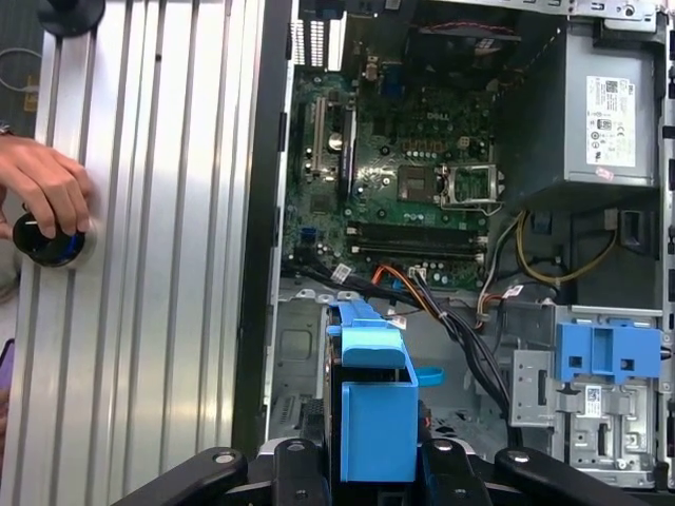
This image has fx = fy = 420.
> So how far is the spot at 77,407 from the ribbed aluminium bench near 159,265 in metres? Just the number.
0.186
> So how far is the round knob near 47,240 from the spot at 524,231 in metres? Just the number.
0.534
> So how far is the spot at 584,139 from the spot at 341,73 in metres? Just the number.
0.273
